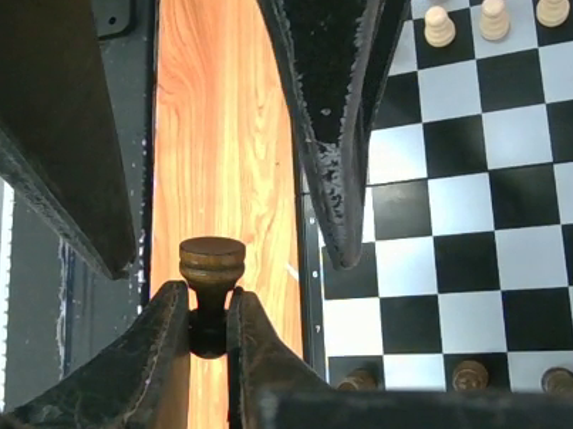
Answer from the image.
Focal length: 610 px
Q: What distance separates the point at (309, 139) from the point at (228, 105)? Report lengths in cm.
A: about 32.0 centimeters
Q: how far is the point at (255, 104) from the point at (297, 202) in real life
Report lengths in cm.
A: about 8.0 centimeters
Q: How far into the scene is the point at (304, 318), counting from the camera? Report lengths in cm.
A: about 35.8 centimeters
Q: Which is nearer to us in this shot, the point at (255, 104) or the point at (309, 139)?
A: the point at (309, 139)
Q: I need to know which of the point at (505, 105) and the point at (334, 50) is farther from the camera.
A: the point at (505, 105)
